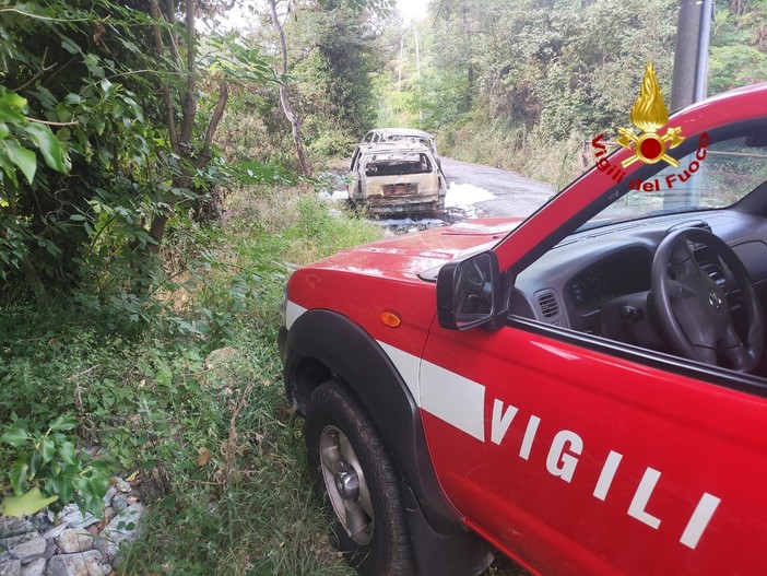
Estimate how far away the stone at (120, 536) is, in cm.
222.3
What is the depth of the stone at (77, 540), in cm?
222.3
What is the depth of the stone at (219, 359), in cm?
354.1
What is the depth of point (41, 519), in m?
2.316
